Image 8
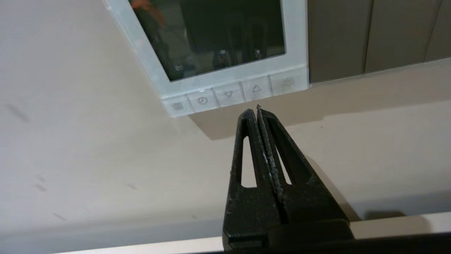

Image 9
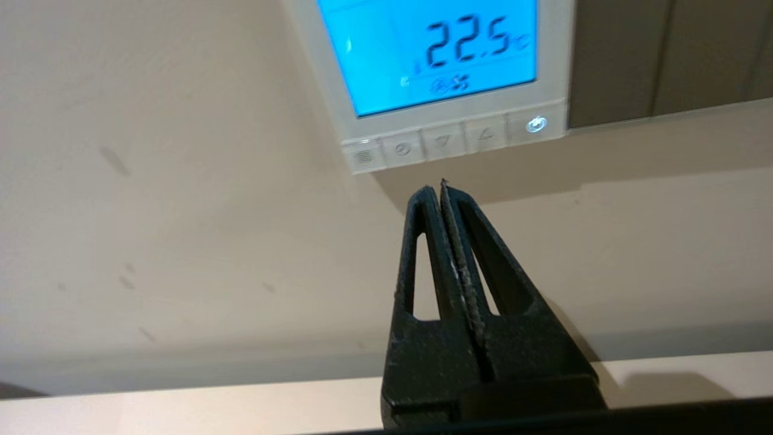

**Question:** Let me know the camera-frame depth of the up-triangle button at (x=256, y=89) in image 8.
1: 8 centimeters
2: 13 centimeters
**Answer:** 2

